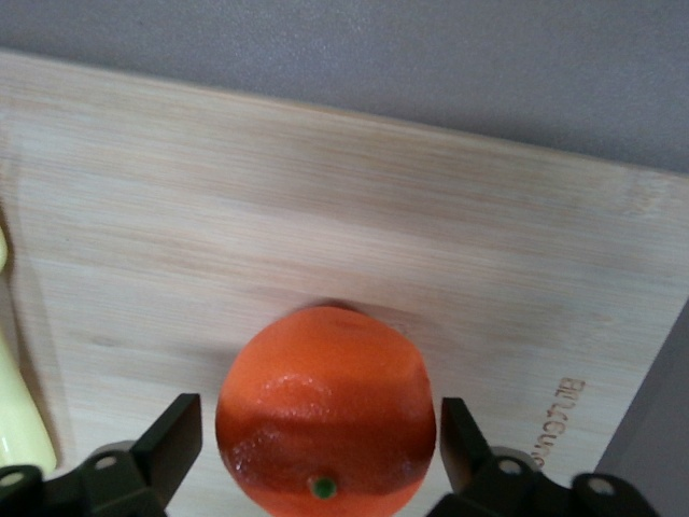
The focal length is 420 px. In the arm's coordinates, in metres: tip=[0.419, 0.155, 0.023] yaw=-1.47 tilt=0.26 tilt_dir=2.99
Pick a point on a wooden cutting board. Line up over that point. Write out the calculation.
Wooden cutting board: at (323, 205)
Going straight down, the gripper lands at: (326, 393)
Error right in the picture ≈ 0.003 m
Error up in the picture ≈ 0.083 m
Picture right, in the arm's axes = (cos(yaw), sin(yaw)) = (cos(-1.47), sin(-1.47)) = (0.101, -0.995)
Picture up, in the arm's axes = (-sin(yaw), cos(yaw)) = (0.995, 0.101)
Move = error right × picture right + error up × picture up = 0.003 × (0.101, -0.995) + 0.083 × (0.995, 0.101) = (0.083, 0.005) m
New position = tip + move = (0.419, 0.155) + (0.083, 0.005) = (0.502, 0.160) m
Distance to move = √(0.083² + 0.005²) = 0.083 m
Lined up already (within 0.02 m)? 0.083 ≥ 0.02, so no
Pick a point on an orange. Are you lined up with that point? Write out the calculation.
Orange: at (328, 410)
Going straight down, the gripper lands at: (326, 393)
Error right in the picture ≈ 0.008 m
Error up in the picture ≈ 0.033 m, ignoring height (the point only appears below the landing spot because of the viewpoint)
Picture right, in the arm's axes = (cos(yaw), sin(yaw)) = (cos(-1.47), sin(-1.47)) = (0.101, -0.995)
Picture up, in the arm's axes = (-sin(yaw), cos(yaw)) = (0.995, 0.101)
Move = error right × picture right + error up × picture up = 0.008 × (0.101, -0.995) + 0.033 × (0.995, 0.101) = (0.034, -0.005) m
New position = tip + move = (0.419, 0.155) + (0.034, -0.005) = (0.453, 0.150) m
Distance to move = √(0.034² + (-0.005)²) = 0.034 m
Lined up (within 0.02 m)? 0.034 ≥ 0.02, so no
